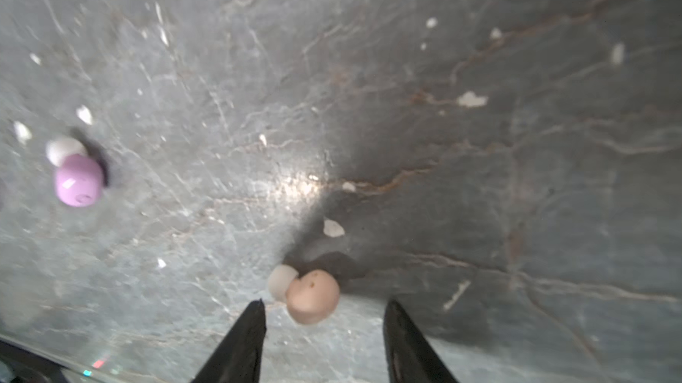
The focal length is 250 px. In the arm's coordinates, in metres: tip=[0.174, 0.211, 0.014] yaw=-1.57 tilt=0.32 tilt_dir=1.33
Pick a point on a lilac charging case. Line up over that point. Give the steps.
Lilac charging case: pixel (79, 175)
Going straight down, the gripper lands at: (329, 313)
Gap right in the image ≈ -0.107 m
Gap up in the image ≈ 0.041 m
Image right, in the arm's axes = (cos(yaw), sin(yaw)) = (cos(-1.57), sin(-1.57)) = (0.001, -1.000)
Image up, in the arm's axes = (-sin(yaw), cos(yaw)) = (1.000, 0.001)
Move = gap right * image right + gap up * image up = -0.107 * (0.001, -1.000) + 0.041 * (1.000, 0.001) = (0.041, 0.107) m
Goal = tip + move = (0.174, 0.211) + (0.041, 0.107) = (0.215, 0.318) m
Distance to move = sqrt(0.041^2 + 0.107^2) = 0.115 m
Lined up to begin with (within 0.02 m)? 0.115 >= 0.02, so no
